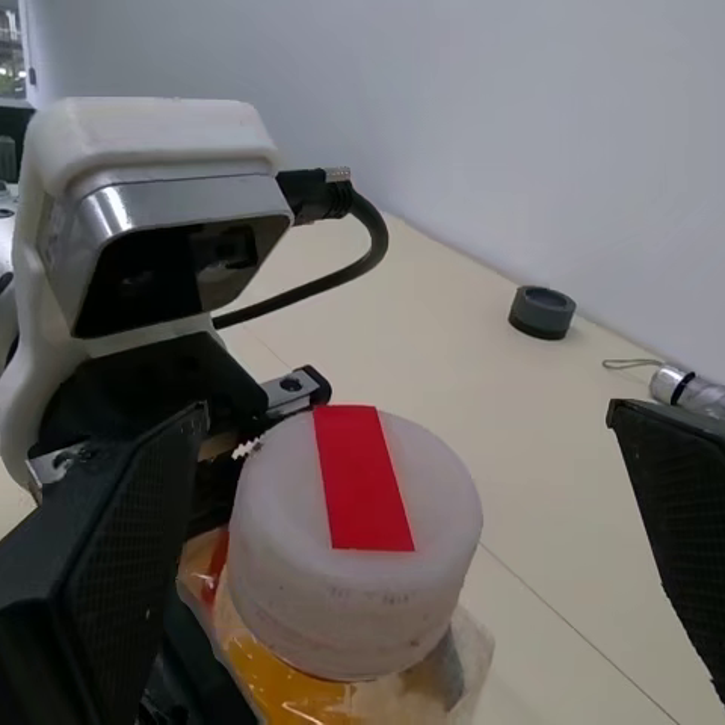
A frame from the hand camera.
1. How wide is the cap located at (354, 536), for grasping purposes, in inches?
I'd estimate 1.5 inches.
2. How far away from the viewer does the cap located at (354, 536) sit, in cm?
Somewhere near 8.8 centimeters.
